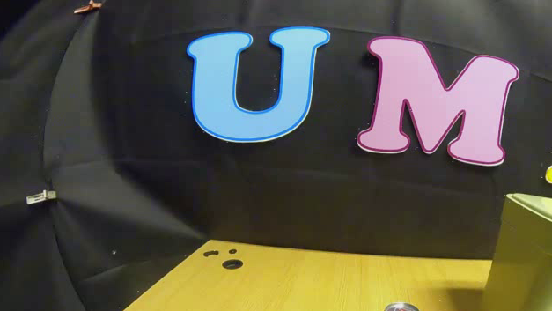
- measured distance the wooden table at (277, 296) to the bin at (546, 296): 49 cm
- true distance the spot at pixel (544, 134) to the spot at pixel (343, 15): 58 cm
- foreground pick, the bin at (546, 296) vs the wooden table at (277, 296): the bin
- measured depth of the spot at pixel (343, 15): 58 cm
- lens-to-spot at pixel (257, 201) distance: 73 cm
